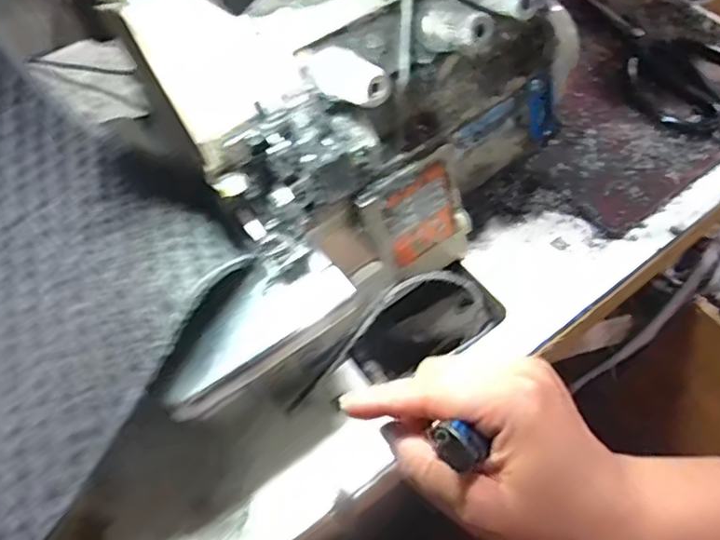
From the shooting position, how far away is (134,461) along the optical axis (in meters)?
0.40

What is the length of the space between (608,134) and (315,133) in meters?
0.30

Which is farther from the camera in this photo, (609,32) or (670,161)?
(609,32)

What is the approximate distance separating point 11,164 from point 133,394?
17.0 centimetres

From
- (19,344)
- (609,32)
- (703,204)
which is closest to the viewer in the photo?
(19,344)

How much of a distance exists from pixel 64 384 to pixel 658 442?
0.68m

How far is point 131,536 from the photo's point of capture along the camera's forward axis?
393mm

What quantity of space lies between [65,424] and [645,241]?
15.45 inches

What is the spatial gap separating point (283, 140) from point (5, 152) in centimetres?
17.4

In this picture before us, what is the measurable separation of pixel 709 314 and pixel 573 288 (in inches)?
4.81

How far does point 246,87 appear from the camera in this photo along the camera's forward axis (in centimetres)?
30.7

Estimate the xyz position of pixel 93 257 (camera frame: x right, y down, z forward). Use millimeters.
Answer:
(-139, -7, 349)

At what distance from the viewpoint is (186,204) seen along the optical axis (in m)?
0.37

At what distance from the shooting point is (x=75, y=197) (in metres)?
0.38

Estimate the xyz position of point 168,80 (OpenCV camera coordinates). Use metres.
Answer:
(-0.084, -0.084, 0.288)

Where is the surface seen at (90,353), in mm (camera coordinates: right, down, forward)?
(-126, 39, 316)

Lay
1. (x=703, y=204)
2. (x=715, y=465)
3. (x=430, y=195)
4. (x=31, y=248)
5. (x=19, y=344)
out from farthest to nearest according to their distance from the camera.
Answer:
(x=703, y=204) > (x=430, y=195) > (x=31, y=248) > (x=19, y=344) > (x=715, y=465)

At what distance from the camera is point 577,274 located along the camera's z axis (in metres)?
0.49

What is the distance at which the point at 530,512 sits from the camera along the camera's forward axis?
9.58 inches

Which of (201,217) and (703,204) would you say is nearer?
(201,217)

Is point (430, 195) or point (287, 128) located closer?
point (287, 128)

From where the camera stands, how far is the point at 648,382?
2.374 feet

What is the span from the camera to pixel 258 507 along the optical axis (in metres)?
0.39
